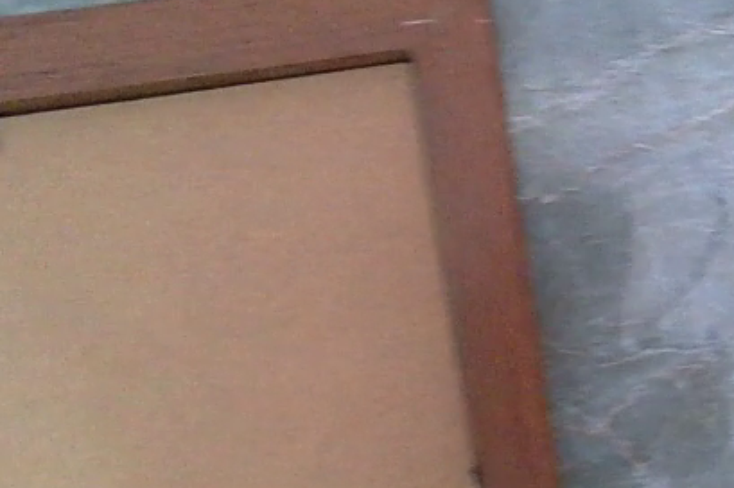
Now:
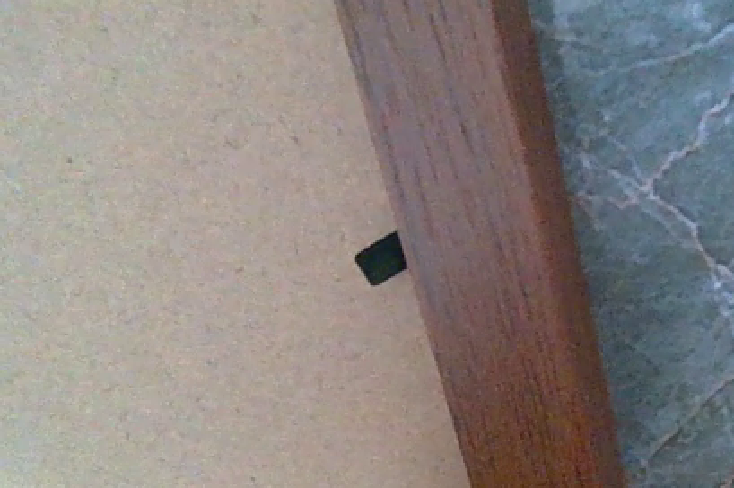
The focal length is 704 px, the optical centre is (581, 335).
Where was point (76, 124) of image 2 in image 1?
[275, 378]
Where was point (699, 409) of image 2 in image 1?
out of view
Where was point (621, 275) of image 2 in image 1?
[588, 469]
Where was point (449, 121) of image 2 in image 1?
[516, 398]
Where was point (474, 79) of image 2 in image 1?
[531, 381]
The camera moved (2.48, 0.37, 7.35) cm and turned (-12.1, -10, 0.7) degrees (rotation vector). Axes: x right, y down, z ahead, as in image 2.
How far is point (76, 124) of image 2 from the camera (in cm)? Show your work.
In image 1: (275, 378)
Lens distortion: small
Corrected for the turn = (275, 378) rotated by (12.1, 10, -0.7) degrees = (410, 233)
Parallax in x = 410 - 76 = 334 px
Pixels from centre = 410 - 581 = -171 px
Depth = (focal length * move right - pixels from centre * move ahead) / parallax = (704 * 2.48 - (-171) * 7.35) / 334 = (1745.92 - (-1256.85)) / 334 = 3002.77 / 334 = 9.0 cm
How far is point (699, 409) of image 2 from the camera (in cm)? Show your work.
In image 1: out of view, so can't triangulate
Depth by eye: about 9.0 cm
